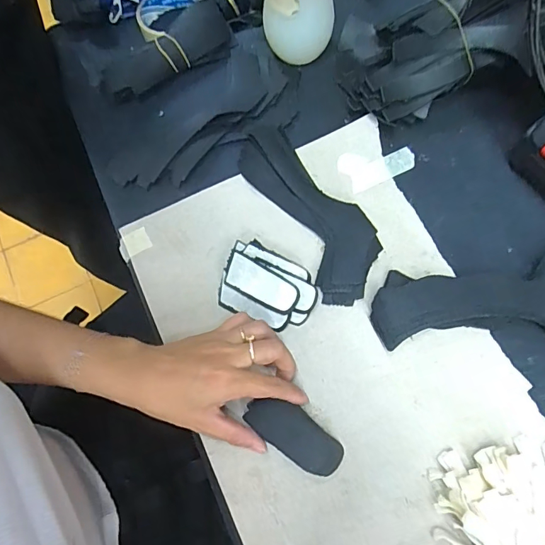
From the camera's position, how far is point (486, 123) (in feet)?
1.40

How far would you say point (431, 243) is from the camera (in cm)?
40.3

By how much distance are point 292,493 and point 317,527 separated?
0.104ft

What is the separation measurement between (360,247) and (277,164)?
0.382ft

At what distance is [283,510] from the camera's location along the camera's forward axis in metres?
0.34

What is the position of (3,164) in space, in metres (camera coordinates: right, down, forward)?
(-0.305, -0.122, 0.500)

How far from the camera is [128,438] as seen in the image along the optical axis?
42.0 centimetres

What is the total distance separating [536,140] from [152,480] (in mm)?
472

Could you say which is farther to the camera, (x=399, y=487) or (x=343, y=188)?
(x=343, y=188)

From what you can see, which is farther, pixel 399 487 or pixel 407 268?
pixel 407 268

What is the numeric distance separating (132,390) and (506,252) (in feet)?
1.16

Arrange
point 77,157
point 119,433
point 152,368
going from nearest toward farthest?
1. point 152,368
2. point 119,433
3. point 77,157

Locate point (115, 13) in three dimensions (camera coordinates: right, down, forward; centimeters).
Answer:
(-18.6, -30.7, 52.5)

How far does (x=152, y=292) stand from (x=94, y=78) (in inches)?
10.55

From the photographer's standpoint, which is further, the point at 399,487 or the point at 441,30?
the point at 441,30

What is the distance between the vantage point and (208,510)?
45.0 cm

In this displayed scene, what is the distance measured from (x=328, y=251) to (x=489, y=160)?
0.19 meters

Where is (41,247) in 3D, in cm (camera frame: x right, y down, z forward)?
(-67.0, -7.1, 126.5)

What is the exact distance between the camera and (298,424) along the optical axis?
34.7cm

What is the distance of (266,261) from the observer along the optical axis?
0.39 metres

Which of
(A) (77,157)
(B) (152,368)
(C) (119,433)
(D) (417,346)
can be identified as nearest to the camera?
(B) (152,368)

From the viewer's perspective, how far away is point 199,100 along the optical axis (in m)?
0.46

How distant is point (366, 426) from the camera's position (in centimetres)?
35.6
